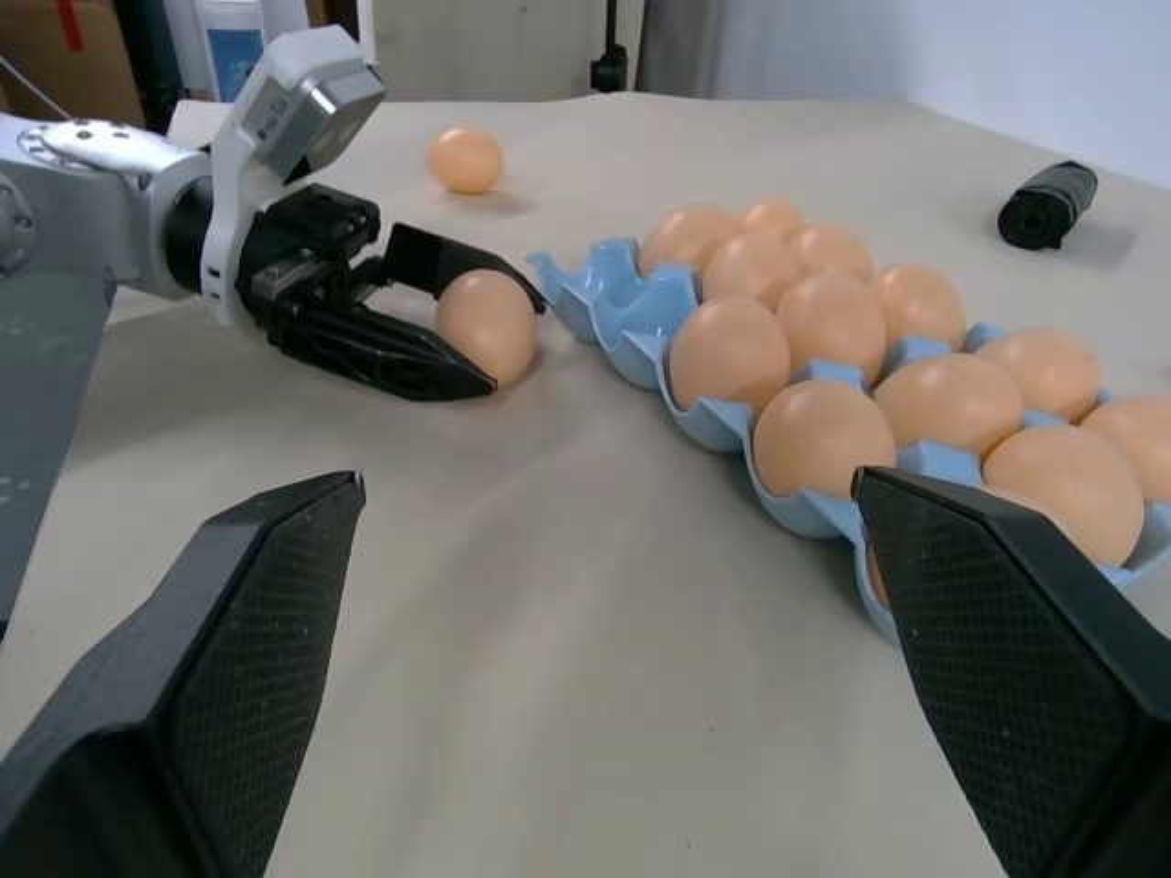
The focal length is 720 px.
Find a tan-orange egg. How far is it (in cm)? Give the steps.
Pixel: (729, 352)
Edge pixels: (670, 354), (789, 354)
Size in pixels = 789 − 670 = 119 px
Real size ≈ 4.0 cm
Distance = focal length × real size ÷ size in pixels = 720 × 4.0 ÷ 119 = 24.2 cm
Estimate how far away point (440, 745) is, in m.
0.169
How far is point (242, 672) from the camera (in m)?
0.065
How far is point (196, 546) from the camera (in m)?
0.073
